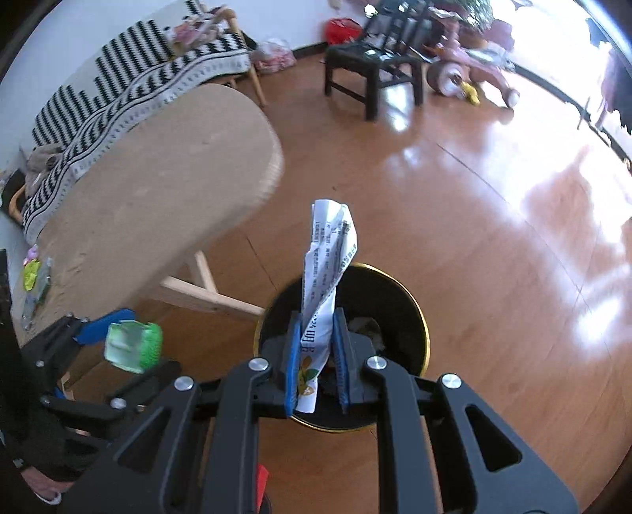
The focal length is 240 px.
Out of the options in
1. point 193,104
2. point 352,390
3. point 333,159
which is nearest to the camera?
point 352,390

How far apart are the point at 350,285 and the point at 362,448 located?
0.407m

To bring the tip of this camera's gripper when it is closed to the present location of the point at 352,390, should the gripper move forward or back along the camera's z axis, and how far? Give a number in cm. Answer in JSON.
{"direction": "back", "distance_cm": 6.2}

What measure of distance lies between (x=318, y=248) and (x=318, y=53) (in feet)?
7.615

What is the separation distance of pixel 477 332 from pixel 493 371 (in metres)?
0.123

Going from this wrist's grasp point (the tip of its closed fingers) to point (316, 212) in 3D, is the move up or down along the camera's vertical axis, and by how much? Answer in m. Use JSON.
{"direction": "up", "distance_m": 0.063}

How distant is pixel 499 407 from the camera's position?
0.402 metres

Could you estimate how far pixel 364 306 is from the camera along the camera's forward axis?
1.610 ft

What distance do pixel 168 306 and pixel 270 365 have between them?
0.767m

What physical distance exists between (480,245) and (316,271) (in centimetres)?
69.7

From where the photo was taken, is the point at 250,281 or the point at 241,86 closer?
the point at 250,281

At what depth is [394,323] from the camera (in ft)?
1.446

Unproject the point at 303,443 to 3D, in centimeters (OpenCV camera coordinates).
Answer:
(-3.4, 44.8, 46.5)

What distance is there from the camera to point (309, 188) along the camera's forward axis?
31.48 inches

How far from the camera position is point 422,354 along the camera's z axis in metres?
0.300

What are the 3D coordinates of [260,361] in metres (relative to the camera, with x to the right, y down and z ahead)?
(-0.020, 0.035, 0.076)

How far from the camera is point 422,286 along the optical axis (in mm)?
593

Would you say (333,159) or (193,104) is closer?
(193,104)

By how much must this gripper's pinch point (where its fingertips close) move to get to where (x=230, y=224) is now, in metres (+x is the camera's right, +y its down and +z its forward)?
(-0.079, -0.068, 0.078)

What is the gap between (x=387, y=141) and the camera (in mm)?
859

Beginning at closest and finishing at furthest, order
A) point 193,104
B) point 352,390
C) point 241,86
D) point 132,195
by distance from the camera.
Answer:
point 352,390
point 132,195
point 193,104
point 241,86

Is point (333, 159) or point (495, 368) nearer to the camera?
point (495, 368)

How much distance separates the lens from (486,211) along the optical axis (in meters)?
0.657

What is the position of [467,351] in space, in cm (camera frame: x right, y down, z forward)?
(38.3, 23.4, 49.5)

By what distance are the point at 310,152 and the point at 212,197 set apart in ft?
2.555

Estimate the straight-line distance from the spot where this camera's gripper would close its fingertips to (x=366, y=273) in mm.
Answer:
256

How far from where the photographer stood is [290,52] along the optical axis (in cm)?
137.8
